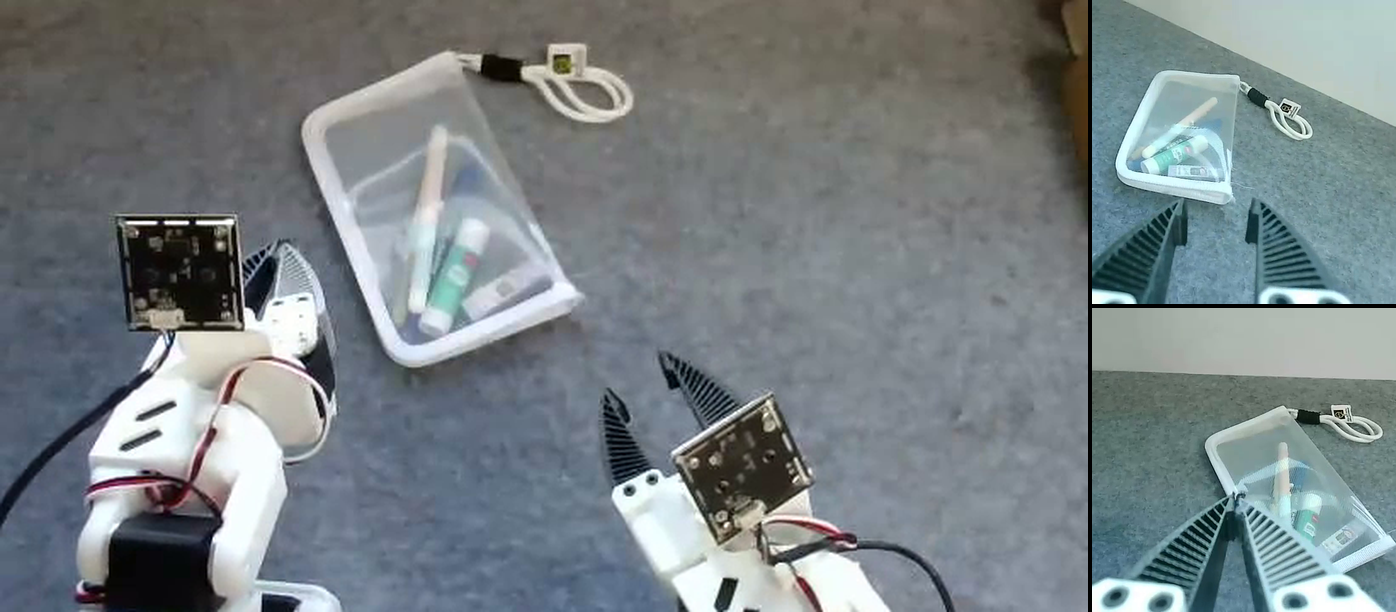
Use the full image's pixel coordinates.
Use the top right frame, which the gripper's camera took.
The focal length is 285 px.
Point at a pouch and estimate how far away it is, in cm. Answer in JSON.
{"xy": [1183, 95], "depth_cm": 42.6}
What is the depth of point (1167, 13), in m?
0.58
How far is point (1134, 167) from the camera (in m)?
0.32
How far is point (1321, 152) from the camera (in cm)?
39.1
